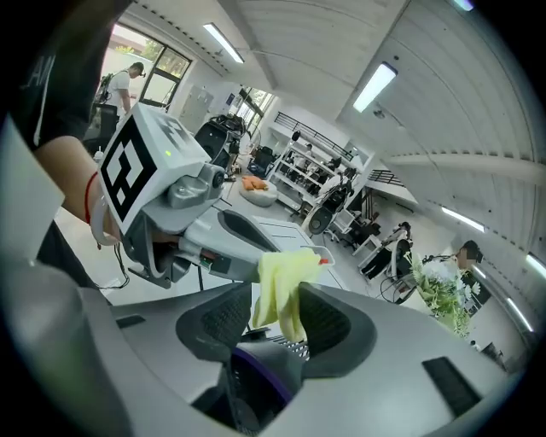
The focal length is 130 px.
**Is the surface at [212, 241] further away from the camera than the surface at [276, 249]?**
No.

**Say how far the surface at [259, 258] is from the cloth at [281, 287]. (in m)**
About 0.035 metres.

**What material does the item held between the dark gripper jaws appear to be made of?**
Soft fabric

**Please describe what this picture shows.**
A wide-angle view of a bright indoor workspace shows a gripper holding a piece of material beside a second handheld device bearing a black-and-white marker, with people, shelving and greenery in the background.

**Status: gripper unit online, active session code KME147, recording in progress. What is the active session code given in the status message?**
KME147

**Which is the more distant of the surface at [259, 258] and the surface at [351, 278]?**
The surface at [351, 278].

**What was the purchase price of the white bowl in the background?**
The price of the bowl cannot be determined from the photo.

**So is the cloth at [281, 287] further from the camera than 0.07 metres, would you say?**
Yes.

